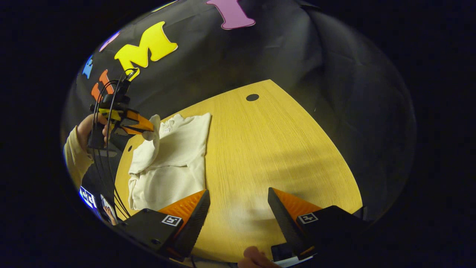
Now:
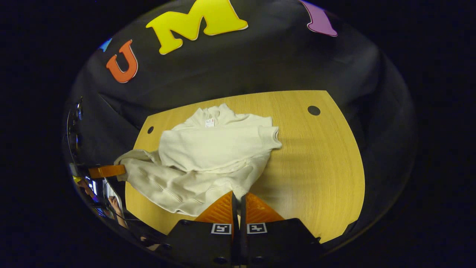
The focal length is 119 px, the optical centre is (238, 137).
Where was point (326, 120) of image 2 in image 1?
[265, 101]
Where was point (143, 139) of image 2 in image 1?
[125, 157]
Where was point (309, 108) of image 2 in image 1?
[248, 96]
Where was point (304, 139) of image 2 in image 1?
[238, 122]
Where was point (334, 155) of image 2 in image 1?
[277, 128]
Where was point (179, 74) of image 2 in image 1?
[143, 97]
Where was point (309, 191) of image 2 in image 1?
[248, 171]
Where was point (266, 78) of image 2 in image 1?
[207, 84]
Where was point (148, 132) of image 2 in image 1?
[128, 151]
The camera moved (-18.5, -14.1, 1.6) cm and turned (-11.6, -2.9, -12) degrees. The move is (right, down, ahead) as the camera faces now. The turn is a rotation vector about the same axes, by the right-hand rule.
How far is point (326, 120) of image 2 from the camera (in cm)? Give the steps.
Match in image 1: (265, 101)
Lens distortion: too large to triangulate
Depth ~ 38.0 cm
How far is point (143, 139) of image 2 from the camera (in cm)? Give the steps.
Match in image 1: (125, 157)
Lens distortion: too large to triangulate
Depth ~ 56.5 cm
